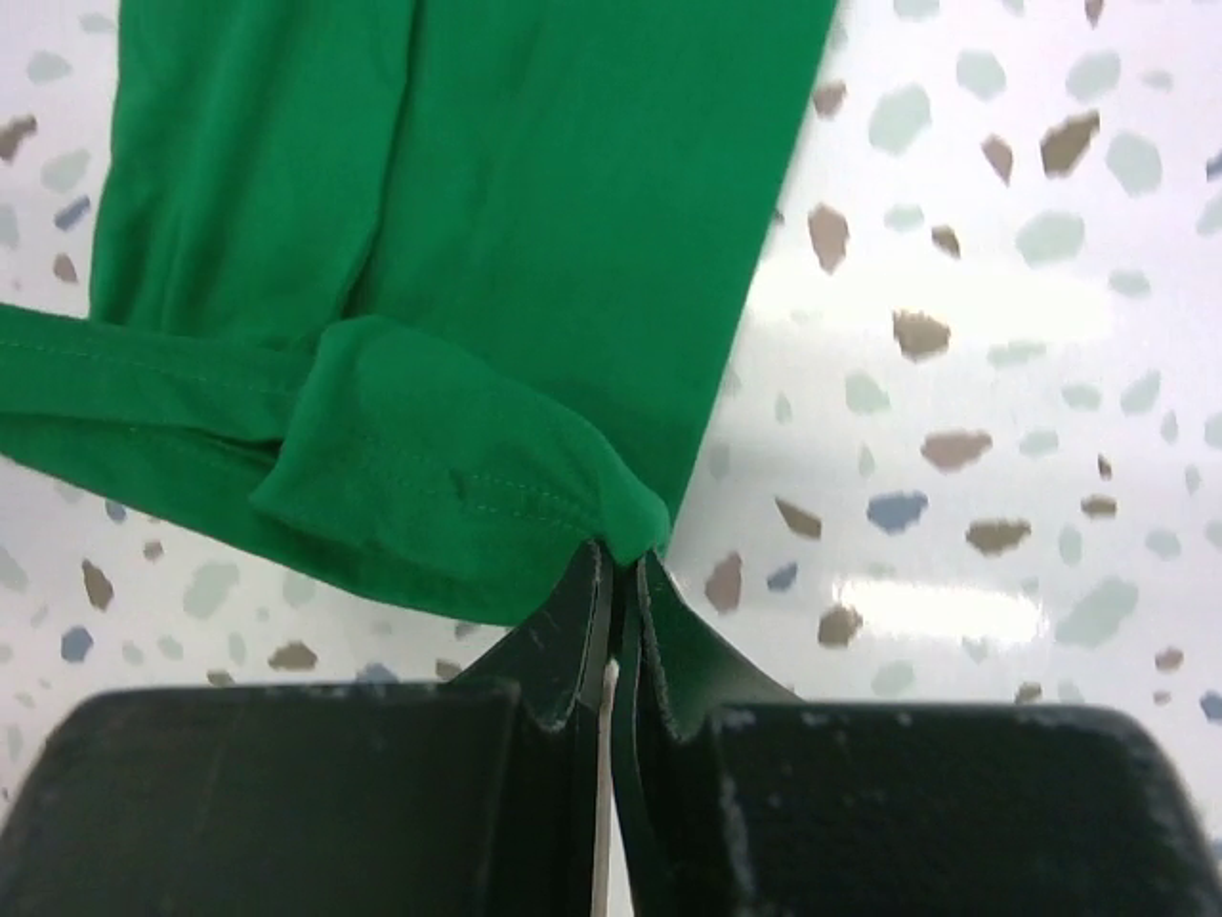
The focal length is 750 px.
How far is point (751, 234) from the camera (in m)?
0.23
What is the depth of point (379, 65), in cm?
23.7
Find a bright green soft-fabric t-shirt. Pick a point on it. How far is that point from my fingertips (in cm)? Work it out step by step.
Where the fingertips would meet: pixel (619, 560), depth ~ 14.9 cm
Bright green soft-fabric t-shirt: pixel (426, 249), depth ~ 24.3 cm
Ahead = object depth - fingertip depth = 24.3 - 14.9 = 9.4 cm
Right of the fingertips ~ -6.3 cm
Down from the fingertips ~ -8.9 cm
Straight-line distance = sqrt(ahead**2 + right**2 + down**2) = sqrt(9.4**2 + (-6.3)**2 + (-8.9)**2) = 14.4 cm
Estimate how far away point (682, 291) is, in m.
0.24
